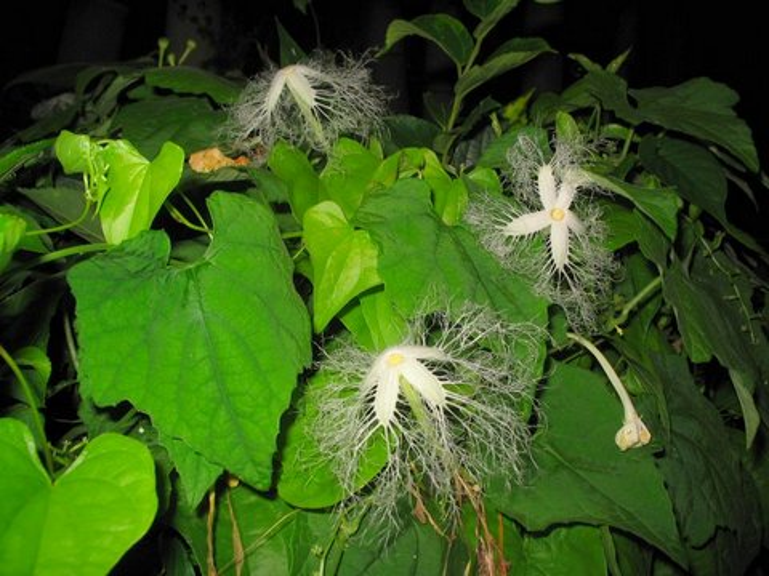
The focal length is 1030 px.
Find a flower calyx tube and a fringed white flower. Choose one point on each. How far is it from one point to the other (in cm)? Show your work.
Flower calyx tube: pixel (630, 416), depth ~ 46.4 cm
Fringed white flower: pixel (430, 410), depth ~ 43.6 cm
Difference in the image plane ~ 9.2 cm
Depth difference = 46.4 - 43.6 = 2.8 cm
Distance = sqrt(difference in the image plane**2 + depth difference**2) = sqrt(9.2**2 + 2.8**2) = 9.6 cm
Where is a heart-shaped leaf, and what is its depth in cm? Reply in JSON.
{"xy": [197, 336], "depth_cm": 37.9}
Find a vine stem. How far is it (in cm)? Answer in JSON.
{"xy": [460, 98], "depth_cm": 59.9}
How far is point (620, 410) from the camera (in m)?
0.475
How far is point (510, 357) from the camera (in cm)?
42.6
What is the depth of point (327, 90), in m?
0.549
